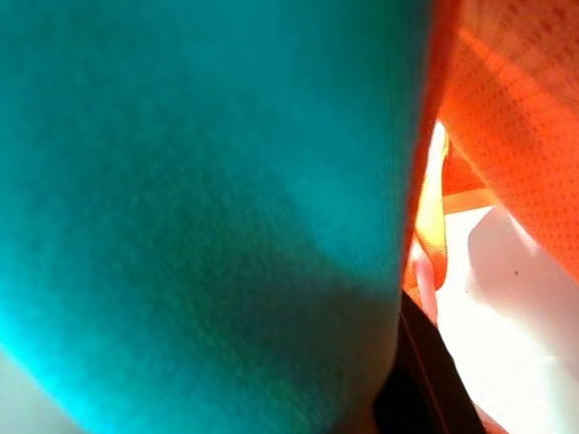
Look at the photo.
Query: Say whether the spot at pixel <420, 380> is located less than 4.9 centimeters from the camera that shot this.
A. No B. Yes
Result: A
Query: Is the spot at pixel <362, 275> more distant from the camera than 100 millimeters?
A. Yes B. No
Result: B
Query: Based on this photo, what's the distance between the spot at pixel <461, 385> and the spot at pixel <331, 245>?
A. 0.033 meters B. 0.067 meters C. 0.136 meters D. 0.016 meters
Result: A
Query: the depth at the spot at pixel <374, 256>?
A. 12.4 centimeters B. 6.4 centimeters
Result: B
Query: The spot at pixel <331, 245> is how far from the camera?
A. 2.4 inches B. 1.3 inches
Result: A
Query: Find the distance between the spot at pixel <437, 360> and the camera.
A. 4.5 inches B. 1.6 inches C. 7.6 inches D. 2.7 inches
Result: D
